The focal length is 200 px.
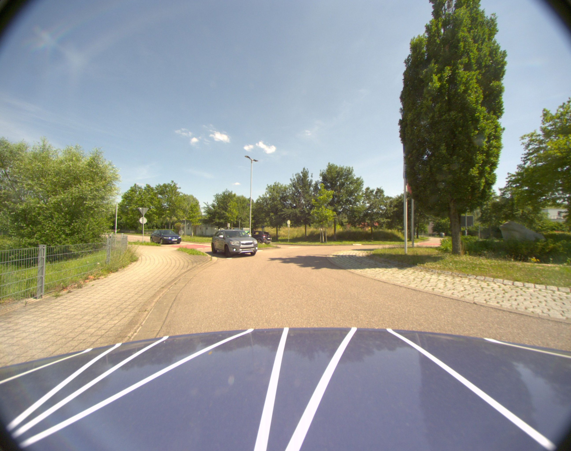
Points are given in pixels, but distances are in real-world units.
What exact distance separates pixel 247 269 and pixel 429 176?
25.2ft

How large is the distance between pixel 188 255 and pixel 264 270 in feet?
20.7

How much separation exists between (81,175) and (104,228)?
10.6ft

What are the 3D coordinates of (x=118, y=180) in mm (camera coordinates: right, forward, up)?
(-11809, 14078, 3280)

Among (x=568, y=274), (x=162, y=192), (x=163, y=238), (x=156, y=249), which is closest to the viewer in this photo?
(x=568, y=274)

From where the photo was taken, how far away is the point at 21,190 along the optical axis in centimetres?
1054

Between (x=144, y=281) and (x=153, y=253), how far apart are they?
7592 mm

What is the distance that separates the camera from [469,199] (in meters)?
6.88

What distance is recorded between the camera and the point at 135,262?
8740 millimetres

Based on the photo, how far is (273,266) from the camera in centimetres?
880

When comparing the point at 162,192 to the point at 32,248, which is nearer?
the point at 32,248

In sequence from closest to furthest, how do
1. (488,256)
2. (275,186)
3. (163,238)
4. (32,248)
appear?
(488,256) < (32,248) < (163,238) < (275,186)

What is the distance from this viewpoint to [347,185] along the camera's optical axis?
32.0 m

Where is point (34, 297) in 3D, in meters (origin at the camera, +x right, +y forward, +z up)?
(-5.74, 4.56, -1.59)

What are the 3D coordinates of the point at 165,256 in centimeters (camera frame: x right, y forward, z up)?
(-698, 1161, -165)

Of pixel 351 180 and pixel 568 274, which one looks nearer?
pixel 568 274

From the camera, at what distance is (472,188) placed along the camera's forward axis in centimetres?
664

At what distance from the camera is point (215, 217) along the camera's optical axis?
44.9 metres

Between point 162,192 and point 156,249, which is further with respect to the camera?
point 162,192

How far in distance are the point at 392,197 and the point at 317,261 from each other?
29475mm

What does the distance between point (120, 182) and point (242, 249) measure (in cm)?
1073

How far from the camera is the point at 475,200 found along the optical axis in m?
6.99

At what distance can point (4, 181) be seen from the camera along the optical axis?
11.6 m
